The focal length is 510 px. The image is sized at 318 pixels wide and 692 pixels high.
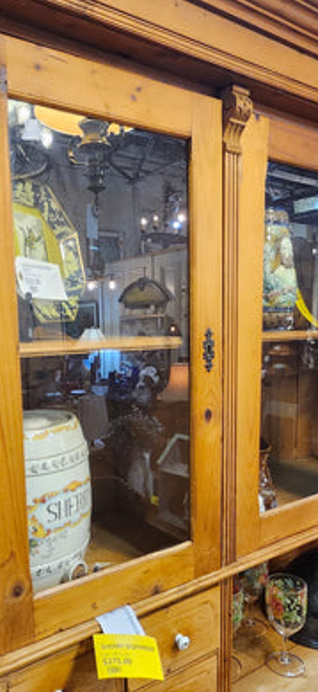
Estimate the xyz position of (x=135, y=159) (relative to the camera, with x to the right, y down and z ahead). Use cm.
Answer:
(-4, -31, 88)

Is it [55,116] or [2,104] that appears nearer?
[2,104]

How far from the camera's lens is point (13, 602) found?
62 centimetres

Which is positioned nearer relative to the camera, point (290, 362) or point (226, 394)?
point (226, 394)

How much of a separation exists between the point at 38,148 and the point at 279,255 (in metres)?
0.57

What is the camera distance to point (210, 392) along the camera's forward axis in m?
0.85

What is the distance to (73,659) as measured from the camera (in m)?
0.71

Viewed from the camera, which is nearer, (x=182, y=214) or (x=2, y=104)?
(x=2, y=104)

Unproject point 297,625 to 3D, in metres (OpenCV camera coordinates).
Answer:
(0.29, 0.60, 1.07)

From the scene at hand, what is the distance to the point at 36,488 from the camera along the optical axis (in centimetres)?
70

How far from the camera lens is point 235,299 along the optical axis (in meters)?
0.88

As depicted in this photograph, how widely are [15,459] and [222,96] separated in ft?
2.14

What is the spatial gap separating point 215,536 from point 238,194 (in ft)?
1.89

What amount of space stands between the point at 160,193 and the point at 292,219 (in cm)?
36

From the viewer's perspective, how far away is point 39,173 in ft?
2.59

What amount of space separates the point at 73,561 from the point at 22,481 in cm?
20

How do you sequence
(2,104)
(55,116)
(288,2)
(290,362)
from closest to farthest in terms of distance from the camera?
(2,104)
(55,116)
(288,2)
(290,362)

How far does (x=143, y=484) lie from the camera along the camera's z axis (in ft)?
3.08

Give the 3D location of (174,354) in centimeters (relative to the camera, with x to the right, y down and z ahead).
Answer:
(2, 2, 86)

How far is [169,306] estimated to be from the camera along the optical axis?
34.8 inches

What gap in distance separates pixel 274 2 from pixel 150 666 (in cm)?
100

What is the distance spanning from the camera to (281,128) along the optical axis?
0.97m

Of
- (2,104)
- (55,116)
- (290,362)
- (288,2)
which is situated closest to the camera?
(2,104)
